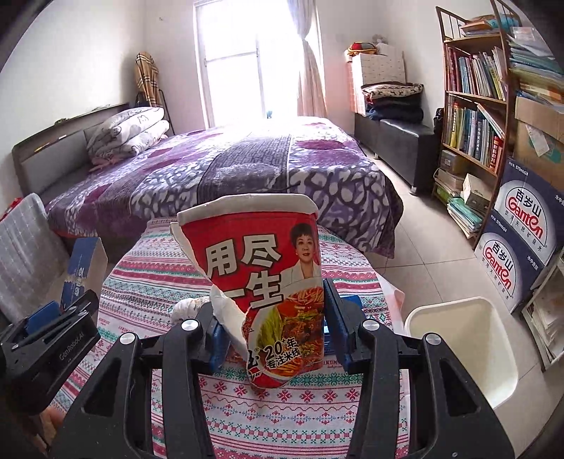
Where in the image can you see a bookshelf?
[472,117]

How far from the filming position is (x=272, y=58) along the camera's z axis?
190.7cm

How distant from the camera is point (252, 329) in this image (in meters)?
0.085

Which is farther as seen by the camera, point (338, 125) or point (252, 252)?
point (338, 125)

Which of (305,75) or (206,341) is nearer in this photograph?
(206,341)

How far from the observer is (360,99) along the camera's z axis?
1666mm

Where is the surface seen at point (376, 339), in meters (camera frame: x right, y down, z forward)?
(0.035, 0.040, 0.067)

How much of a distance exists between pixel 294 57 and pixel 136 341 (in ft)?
8.838

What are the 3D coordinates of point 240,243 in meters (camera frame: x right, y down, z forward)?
(-0.017, 0.005, 0.088)

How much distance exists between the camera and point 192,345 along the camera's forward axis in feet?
0.223

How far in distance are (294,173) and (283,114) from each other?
7.023 feet

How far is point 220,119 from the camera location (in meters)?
2.369

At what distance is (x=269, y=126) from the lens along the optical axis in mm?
1325

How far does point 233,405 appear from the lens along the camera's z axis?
0.661ft

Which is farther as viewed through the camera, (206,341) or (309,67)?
(309,67)

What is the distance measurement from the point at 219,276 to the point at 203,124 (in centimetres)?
275.6

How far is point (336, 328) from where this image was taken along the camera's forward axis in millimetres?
83

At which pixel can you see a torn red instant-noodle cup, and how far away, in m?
(268, 282), 0.090 m

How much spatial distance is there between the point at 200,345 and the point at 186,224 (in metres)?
0.050

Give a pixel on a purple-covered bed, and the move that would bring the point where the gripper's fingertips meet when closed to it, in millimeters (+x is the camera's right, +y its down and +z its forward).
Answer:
[219,170], offset (-194, -222, 500)

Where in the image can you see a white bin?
[462,339]
